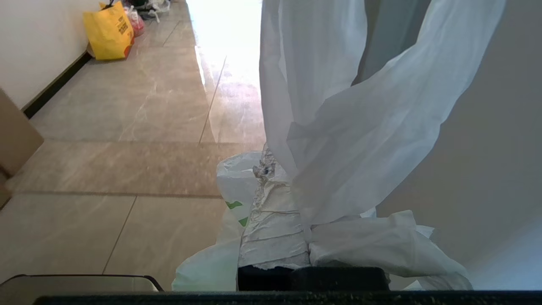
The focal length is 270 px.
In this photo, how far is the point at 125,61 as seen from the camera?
59.11 inches

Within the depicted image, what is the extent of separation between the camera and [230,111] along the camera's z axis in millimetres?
1199

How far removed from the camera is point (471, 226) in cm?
32.7

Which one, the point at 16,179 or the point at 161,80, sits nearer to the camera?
the point at 16,179

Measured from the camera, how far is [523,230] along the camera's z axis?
0.260 metres

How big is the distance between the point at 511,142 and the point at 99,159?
1.133m

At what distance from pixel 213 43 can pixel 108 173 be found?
103.5 centimetres

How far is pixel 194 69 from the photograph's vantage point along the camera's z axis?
4.738ft

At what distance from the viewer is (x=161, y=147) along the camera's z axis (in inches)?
41.14

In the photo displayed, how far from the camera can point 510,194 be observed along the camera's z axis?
0.274m

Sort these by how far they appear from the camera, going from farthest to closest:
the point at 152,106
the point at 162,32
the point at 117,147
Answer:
the point at 162,32, the point at 152,106, the point at 117,147

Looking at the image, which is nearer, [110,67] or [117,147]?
[117,147]

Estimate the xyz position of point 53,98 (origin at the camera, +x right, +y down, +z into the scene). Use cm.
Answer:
(-100.5, -25.8, 126.5)

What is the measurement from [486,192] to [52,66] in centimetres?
167.1

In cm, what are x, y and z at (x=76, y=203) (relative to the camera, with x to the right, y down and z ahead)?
(-61.6, 15.7, 86.7)

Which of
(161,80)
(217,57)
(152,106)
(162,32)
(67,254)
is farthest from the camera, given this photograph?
(162,32)

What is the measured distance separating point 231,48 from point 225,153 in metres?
0.855

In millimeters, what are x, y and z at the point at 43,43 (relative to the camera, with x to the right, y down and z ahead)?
(-1024, -500, 1233)

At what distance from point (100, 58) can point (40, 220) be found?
0.996m

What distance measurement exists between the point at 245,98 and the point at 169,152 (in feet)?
1.409

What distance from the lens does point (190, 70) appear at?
143.0 cm

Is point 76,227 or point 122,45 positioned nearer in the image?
point 76,227

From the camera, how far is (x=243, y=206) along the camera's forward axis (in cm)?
25.5
